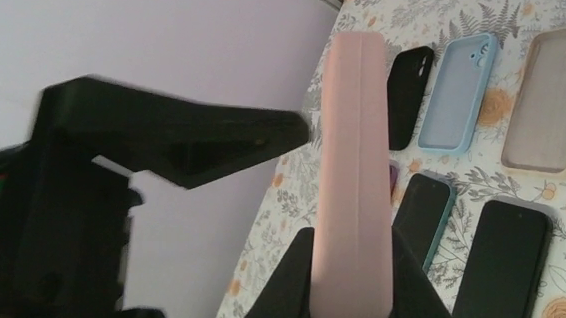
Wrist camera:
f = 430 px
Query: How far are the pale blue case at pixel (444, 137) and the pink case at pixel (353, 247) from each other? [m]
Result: around 0.460 meters
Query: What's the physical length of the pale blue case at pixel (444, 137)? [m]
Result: around 0.153 meters
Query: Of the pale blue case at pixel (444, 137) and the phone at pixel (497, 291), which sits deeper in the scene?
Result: the pale blue case
